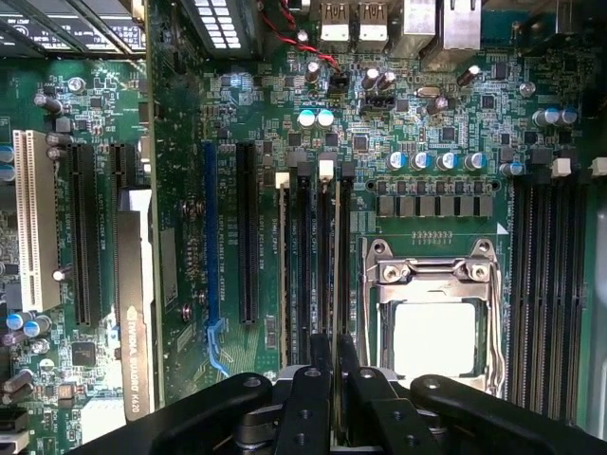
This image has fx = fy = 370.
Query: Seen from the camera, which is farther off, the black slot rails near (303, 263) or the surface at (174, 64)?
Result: The black slot rails near (303, 263), by depth.
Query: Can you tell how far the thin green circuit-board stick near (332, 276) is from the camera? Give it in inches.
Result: Roughly 7.5in.
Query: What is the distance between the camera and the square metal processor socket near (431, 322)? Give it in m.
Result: Close to 0.191m.
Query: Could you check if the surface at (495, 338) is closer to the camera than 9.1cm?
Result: no
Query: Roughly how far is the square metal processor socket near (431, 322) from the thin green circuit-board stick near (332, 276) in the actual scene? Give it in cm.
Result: I get 5.6cm.
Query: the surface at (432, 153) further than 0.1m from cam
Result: yes
